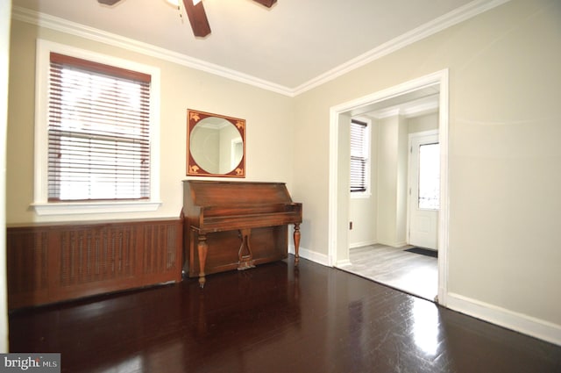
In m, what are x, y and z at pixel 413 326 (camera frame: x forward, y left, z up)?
(1.92, -1.03, -1.09)

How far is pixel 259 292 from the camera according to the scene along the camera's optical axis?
99.7 inches

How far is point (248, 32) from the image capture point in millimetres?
2500

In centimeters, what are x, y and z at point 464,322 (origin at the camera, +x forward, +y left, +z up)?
(199, -148, -109)

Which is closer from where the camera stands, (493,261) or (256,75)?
(493,261)

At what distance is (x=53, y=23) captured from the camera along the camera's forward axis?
2354mm

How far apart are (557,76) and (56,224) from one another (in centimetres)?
414

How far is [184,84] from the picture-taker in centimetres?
306

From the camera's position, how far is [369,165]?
15.3 ft

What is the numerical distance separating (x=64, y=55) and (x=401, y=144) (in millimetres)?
4927

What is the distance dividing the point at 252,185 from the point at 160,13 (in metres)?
2.04

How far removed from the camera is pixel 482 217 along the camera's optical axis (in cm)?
206

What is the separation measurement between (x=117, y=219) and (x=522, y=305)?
365 cm

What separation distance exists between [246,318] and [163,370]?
729mm

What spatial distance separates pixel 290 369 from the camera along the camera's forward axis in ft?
4.76

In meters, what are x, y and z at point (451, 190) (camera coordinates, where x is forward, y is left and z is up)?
(2.22, -1.54, -0.04)

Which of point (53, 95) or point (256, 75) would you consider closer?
point (53, 95)

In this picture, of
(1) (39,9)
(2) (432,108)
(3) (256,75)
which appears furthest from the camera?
(2) (432,108)

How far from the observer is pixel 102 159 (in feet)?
8.49

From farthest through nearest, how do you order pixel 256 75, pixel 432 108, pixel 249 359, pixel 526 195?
pixel 432 108, pixel 256 75, pixel 526 195, pixel 249 359

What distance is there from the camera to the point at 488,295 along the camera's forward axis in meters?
2.02

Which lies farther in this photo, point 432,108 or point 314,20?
point 432,108

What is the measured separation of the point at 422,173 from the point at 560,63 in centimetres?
303
